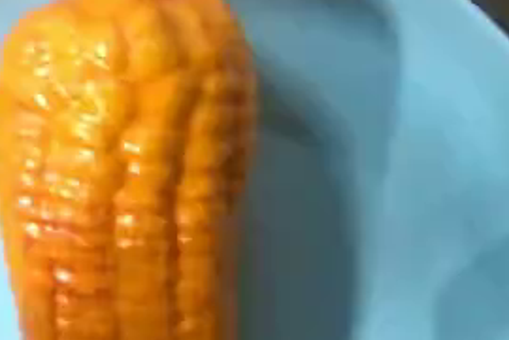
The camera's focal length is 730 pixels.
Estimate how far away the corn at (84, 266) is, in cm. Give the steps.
Physical size ≈ 3.7 cm
Opposite edges: (6, 266), (229, 266)
Size in pixels = 229 - 6 = 223 px
Distance from the camera = focal length · physical size / size in pixels = 730 · 3.7 / 223 = 12.1 cm
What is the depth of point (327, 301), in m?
0.167
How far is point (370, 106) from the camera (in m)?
0.154
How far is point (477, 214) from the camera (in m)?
0.162
